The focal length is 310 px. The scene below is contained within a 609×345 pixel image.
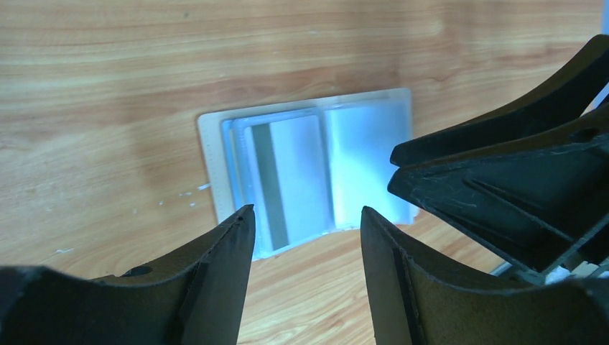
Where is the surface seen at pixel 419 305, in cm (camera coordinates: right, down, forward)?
(2.5, 2.9, 6.9)

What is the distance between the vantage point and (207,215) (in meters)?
0.200

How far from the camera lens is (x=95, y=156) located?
0.539ft

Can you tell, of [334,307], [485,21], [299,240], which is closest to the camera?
[299,240]

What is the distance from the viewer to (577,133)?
0.119 meters

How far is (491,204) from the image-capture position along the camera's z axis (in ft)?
0.485

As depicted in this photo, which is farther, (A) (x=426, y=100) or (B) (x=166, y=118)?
(A) (x=426, y=100)

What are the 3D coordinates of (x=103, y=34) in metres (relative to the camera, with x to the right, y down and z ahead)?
(-0.106, -0.072, 0.157)

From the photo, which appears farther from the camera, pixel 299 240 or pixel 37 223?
pixel 299 240

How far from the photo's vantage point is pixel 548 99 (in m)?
0.156

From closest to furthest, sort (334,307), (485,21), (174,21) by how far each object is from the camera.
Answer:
(174,21) → (334,307) → (485,21)

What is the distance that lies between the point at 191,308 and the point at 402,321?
5.3 cm

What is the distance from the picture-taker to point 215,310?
8.5 centimetres

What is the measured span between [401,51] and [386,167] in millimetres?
102

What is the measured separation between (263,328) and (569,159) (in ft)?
0.713

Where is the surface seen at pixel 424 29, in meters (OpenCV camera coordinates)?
(0.100, -0.128, 0.269)

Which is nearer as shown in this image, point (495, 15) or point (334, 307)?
point (334, 307)

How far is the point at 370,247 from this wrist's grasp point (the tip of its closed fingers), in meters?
0.038

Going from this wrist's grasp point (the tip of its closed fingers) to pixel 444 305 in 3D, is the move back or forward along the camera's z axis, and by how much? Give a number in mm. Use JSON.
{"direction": "back", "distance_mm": 92}

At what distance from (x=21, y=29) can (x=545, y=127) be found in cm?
26.1

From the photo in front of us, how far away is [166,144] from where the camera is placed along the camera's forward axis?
0.594 feet

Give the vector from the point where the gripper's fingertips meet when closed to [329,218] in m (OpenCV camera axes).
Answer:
(0.016, 0.015, 0.090)

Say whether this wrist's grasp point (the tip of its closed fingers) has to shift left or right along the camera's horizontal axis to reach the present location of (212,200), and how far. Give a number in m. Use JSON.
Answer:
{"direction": "left", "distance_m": 0.061}

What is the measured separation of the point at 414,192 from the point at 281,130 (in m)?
0.093

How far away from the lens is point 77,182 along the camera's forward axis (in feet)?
0.532

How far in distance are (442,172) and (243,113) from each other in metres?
0.124

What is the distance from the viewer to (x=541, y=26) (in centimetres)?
36.2
